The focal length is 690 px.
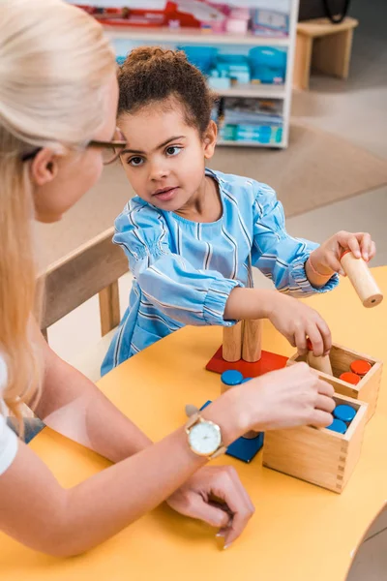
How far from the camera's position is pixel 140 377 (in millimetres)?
1256

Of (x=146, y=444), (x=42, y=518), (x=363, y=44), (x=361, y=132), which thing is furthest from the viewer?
(x=363, y=44)

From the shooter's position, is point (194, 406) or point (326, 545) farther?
point (194, 406)

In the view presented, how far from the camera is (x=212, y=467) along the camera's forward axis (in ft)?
3.34

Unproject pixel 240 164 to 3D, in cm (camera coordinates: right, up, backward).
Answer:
(26, 70, -379)

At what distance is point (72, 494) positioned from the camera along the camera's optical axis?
2.98 feet

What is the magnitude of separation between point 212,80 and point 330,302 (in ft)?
8.97

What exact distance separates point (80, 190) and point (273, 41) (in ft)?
10.1

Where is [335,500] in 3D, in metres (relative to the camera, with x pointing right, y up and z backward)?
(0.21, -0.31, -1.02)

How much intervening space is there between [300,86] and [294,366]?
4105 mm

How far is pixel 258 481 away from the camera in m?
1.05

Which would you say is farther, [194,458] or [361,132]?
[361,132]

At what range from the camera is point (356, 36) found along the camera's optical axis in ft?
18.4

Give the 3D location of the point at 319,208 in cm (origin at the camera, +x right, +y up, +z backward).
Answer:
(63, 41, -342)

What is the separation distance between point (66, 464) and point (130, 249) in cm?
51

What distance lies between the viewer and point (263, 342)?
136cm

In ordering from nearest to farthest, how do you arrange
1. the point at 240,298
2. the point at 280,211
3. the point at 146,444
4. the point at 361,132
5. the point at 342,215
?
1. the point at 146,444
2. the point at 240,298
3. the point at 280,211
4. the point at 342,215
5. the point at 361,132

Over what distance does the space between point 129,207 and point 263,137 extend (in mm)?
2617

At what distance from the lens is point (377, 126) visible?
4.18 metres

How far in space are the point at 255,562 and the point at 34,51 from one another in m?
0.71

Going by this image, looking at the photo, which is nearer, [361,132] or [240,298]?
[240,298]

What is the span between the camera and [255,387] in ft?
3.15

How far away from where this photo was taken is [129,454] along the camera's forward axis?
3.47 feet
